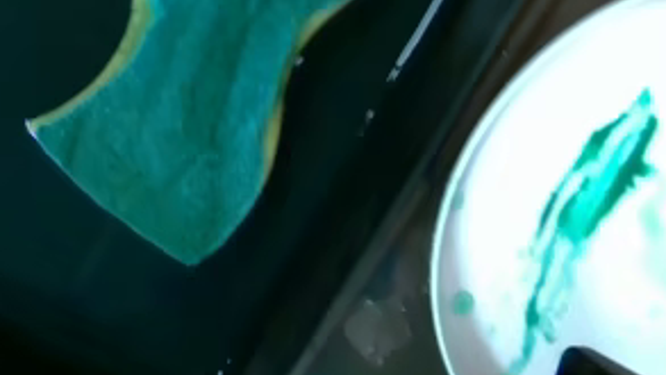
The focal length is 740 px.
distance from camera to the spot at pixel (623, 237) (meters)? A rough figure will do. 0.28 meters
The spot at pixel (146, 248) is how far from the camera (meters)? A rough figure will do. 0.25 meters
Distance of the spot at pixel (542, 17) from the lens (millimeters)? 253 millimeters
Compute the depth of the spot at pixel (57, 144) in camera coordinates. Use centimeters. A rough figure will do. 21 centimeters
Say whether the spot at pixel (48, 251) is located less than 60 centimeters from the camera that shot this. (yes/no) Yes
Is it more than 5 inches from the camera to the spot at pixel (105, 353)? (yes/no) Yes
